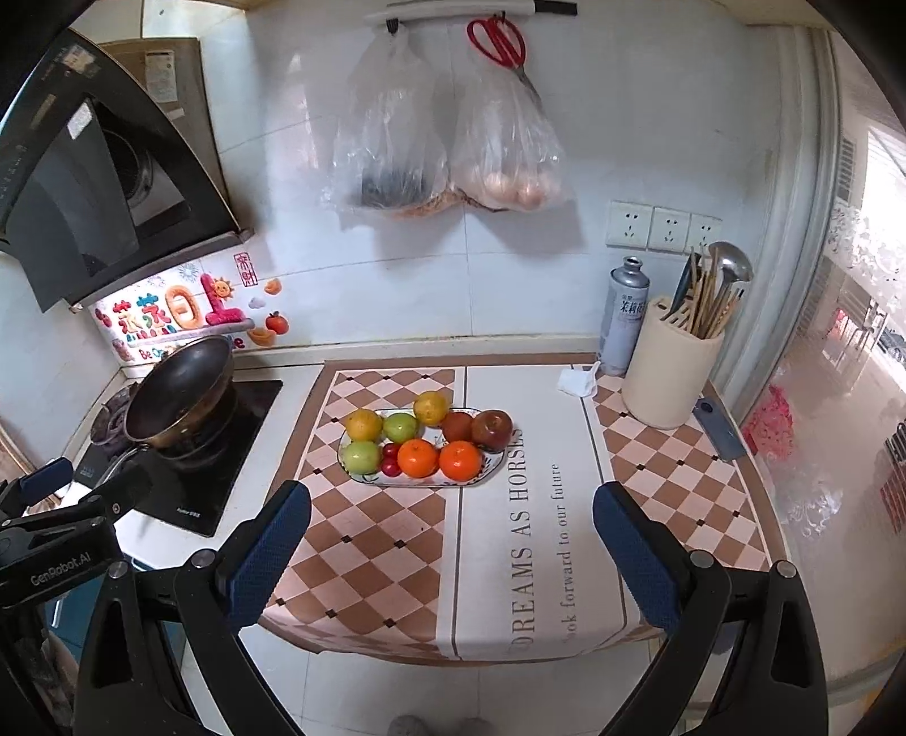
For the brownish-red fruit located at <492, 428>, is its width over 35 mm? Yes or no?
Yes.
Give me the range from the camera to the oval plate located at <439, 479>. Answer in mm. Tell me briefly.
532 mm, roughly.
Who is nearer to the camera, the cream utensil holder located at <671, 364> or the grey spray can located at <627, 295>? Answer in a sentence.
The nearer one is the cream utensil holder.
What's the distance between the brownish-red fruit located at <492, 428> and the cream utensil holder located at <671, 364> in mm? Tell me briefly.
313 mm or so.
